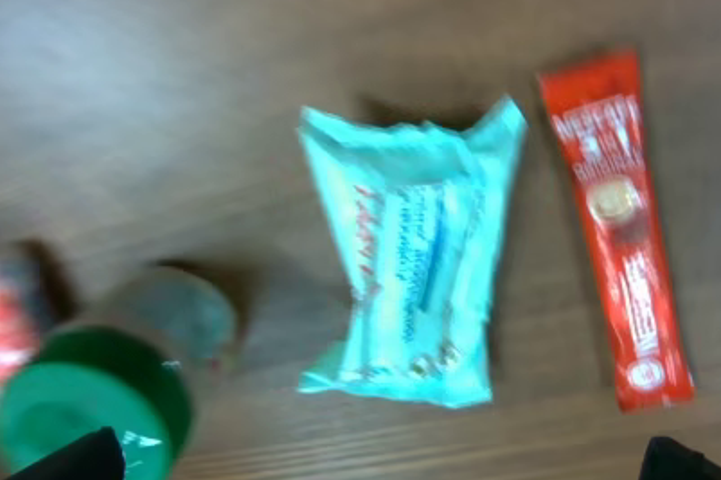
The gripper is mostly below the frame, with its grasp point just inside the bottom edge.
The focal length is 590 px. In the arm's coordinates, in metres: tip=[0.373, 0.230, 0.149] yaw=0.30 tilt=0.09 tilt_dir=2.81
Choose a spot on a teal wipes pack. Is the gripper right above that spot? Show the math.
Teal wipes pack: at (414, 180)
Going straight down, the gripper lands at: (407, 224)
Gap right in the picture ~ 0.002 m
Gap up in the picture ~ 0.015 m
Picture right, in the arm's axes = (cos(yaw), sin(yaw)) = (cos(0.30), sin(0.30)) = (0.955, 0.296)
Picture up, in the arm's axes = (-sin(yaw), cos(yaw)) = (-0.296, 0.955)
Move = gap right * picture right + gap up * picture up = 0.002 * (0.955, 0.296) + 0.015 * (-0.296, 0.955) = (-0.003, 0.015) m
New position = tip + move = (0.373, 0.230) + (-0.003, 0.015) = (0.370, 0.245) m
Length of the move = sqrt((-0.003)**2 + 0.015**2) = 0.015 m
Lined up (within 0.02 m)? 0.015 < 0.02, so yes
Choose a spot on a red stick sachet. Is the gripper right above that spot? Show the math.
Red stick sachet: at (590, 90)
Going straight down, the gripper lands at: (407, 224)
Gap right in the picture ~ 0.066 m
Gap up in the picture ~ 0.043 m
Picture right, in the arm's axes = (cos(yaw), sin(yaw)) = (cos(0.30), sin(0.30)) = (0.955, 0.296)
Picture up, in the arm's axes = (-sin(yaw), cos(yaw)) = (-0.296, 0.955)
Move = gap right * picture right + gap up * picture up = 0.066 * (0.955, 0.296) + 0.043 * (-0.296, 0.955) = (0.050, 0.061) m
New position = tip + move = (0.373, 0.230) + (0.050, 0.061) = (0.423, 0.291) m
Length of the move = sqrt(0.050**2 + 0.061**2) = 0.079 m
Lined up (within 0.02 m)? 0.079 >= 0.02, so no
